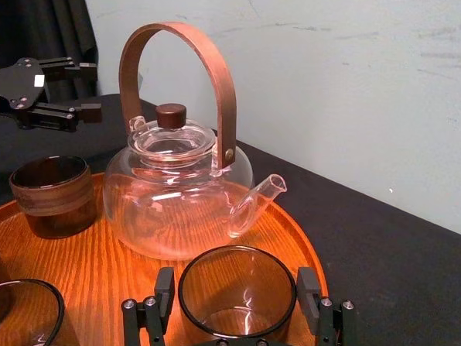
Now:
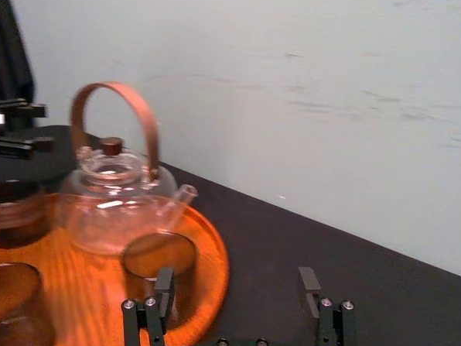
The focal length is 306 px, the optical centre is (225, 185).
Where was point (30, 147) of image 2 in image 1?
[73, 116]
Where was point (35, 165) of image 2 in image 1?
[92, 136]
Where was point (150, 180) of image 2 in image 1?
[221, 165]
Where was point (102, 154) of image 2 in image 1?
[159, 126]
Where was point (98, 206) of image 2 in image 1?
[151, 197]
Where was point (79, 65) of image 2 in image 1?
[140, 24]
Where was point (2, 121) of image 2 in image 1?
[43, 84]
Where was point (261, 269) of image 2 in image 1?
[374, 301]
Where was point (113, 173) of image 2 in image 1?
[172, 152]
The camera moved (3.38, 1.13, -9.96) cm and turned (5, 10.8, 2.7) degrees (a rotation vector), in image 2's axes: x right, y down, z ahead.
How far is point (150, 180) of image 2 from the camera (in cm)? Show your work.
Match in image 1: (221, 165)
Lens distortion: small
Corrected for the turn = (221, 165) rotated by (-5, -10.8, -2.7) degrees = (162, 193)
Disparity in y = 193 - 180 = 13 px
Pixels from centre = 193 - 185 = 8 px
Depth = (focal length * move down - pixels from centre * move ahead) / disparity = (306 * 1.13 - 8 * (-9.96)) / 13 = (345.78 - (-79.68)) / 13 = 425.46 / 13 = 32.7 cm
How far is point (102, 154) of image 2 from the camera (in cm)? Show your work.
Match in image 1: (159, 126)
Lens distortion: small
Corrected for the turn = (159, 126) rotated by (-5, -10.8, -2.7) degrees = (94, 155)
Disparity in x = 94 - 102 = -8 px, too small to triangulate
Estimated depth ~ 35.5 cm
